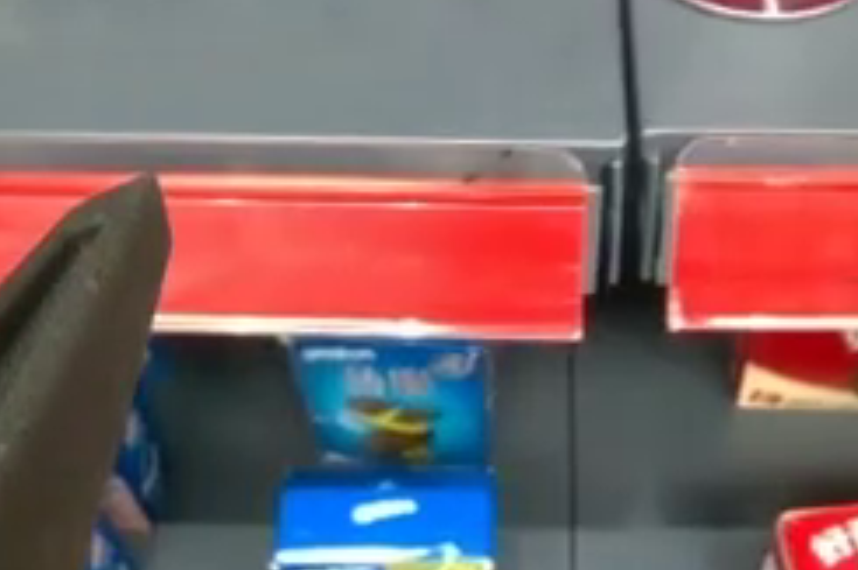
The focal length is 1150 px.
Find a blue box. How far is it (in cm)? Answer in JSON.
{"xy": [379, 529], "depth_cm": 44.8}
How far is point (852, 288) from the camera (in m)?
0.268
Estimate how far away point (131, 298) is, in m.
0.110
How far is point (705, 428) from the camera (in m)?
0.643
